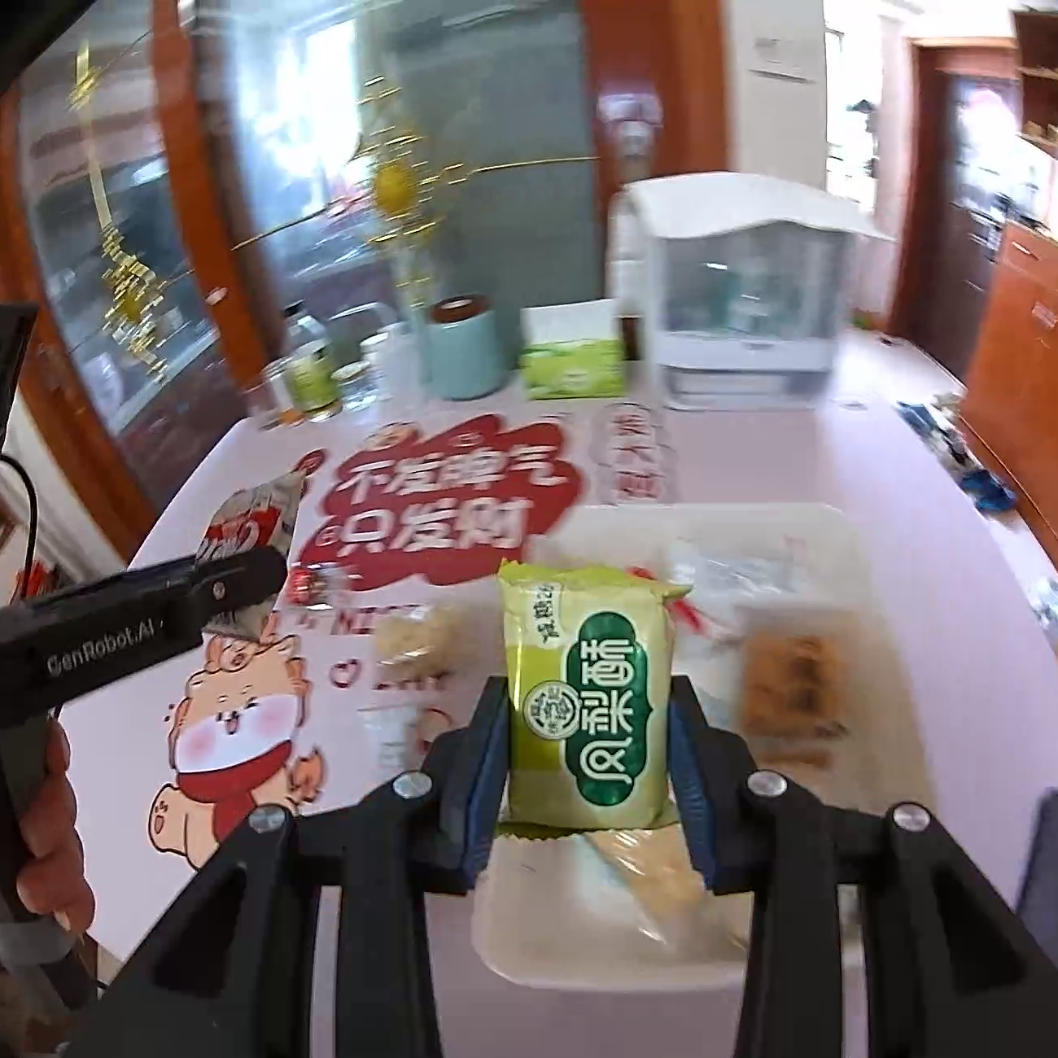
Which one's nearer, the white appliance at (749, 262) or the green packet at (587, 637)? the green packet
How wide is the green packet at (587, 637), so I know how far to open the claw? 1.4 inches
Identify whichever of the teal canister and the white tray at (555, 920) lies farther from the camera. the teal canister
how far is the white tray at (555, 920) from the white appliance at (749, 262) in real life 24.9 inches
